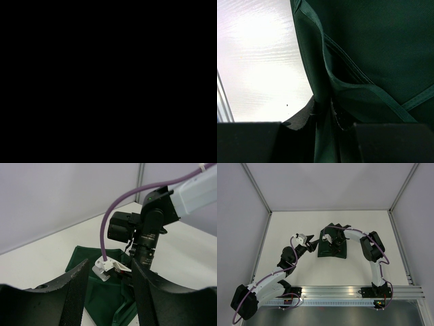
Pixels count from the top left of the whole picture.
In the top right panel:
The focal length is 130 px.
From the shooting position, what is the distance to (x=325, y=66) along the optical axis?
125 millimetres

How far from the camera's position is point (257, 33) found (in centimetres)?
17.6

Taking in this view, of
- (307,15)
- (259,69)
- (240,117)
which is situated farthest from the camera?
(240,117)

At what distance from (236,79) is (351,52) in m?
0.209

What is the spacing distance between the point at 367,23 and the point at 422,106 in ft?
0.275

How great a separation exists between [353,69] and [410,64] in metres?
0.046

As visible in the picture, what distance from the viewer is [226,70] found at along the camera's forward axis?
236 mm

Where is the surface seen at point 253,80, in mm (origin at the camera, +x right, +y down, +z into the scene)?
(-113, -1, 209)

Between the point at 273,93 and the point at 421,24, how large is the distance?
0.187 m

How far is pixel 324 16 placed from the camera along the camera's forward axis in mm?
124

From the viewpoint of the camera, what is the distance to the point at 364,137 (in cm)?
3.3

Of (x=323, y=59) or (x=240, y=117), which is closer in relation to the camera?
(x=323, y=59)

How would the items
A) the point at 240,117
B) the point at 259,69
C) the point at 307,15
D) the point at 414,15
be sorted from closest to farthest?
1. the point at 414,15
2. the point at 307,15
3. the point at 259,69
4. the point at 240,117

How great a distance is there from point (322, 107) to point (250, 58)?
143 millimetres

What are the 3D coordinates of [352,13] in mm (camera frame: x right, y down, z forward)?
(24, -59, 114)

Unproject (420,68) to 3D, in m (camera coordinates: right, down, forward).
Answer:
(0.077, -0.010, 0.105)

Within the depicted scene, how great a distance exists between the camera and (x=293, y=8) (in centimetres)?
12.5

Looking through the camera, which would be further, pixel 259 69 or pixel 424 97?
pixel 259 69

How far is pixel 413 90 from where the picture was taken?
0.362 feet

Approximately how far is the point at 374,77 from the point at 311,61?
2.33 inches

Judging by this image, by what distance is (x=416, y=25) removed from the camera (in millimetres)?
99

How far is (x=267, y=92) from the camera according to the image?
201 millimetres

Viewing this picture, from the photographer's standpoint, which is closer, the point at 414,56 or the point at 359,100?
the point at 414,56
